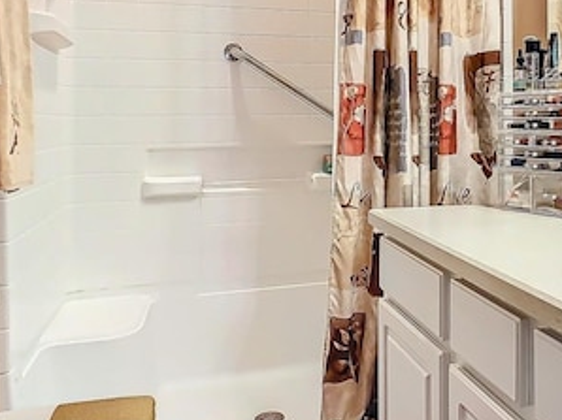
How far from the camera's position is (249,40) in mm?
2561

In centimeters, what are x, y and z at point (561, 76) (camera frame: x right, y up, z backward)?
(76, 36, -149)

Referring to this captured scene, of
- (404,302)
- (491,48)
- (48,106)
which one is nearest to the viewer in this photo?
(404,302)

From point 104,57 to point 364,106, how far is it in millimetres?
1231

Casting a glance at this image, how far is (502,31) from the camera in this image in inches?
70.7

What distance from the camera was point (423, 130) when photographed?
5.96 feet

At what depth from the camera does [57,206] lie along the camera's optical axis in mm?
2381

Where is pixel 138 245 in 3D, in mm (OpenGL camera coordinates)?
(-560, -133, -2613)

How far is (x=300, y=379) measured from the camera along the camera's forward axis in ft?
8.47

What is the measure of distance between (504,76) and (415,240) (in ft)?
2.52

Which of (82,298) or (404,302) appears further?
(82,298)

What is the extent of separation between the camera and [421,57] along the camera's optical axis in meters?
1.79

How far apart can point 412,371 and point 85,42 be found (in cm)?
184

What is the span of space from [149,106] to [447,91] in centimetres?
130

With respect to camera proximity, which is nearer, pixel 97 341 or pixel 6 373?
pixel 6 373

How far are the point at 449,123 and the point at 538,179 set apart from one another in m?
0.38

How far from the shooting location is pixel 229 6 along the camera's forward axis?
2.53 metres

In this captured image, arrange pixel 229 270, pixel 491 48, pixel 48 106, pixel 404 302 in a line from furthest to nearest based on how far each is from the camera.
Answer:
1. pixel 229 270
2. pixel 48 106
3. pixel 491 48
4. pixel 404 302

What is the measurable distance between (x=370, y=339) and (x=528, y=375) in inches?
39.8

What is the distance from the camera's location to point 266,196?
8.69ft

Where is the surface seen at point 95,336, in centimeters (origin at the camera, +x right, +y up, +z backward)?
(-61, -42, -226)

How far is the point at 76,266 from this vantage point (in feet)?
8.45

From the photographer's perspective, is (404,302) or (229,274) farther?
(229,274)
